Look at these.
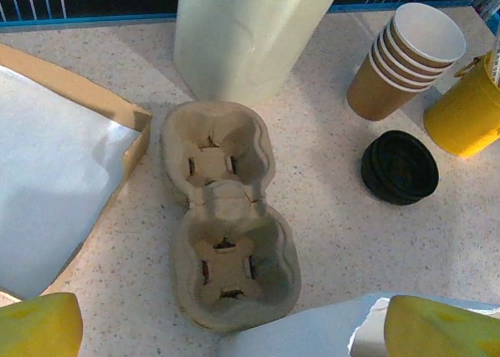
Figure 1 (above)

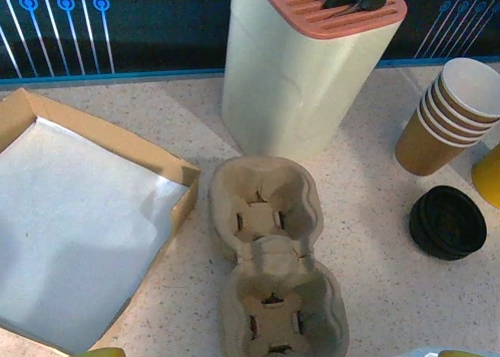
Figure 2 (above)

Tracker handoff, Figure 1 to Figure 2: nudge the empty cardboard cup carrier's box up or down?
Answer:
down
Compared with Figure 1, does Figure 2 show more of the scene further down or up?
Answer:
up
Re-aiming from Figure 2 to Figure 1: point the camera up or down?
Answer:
down
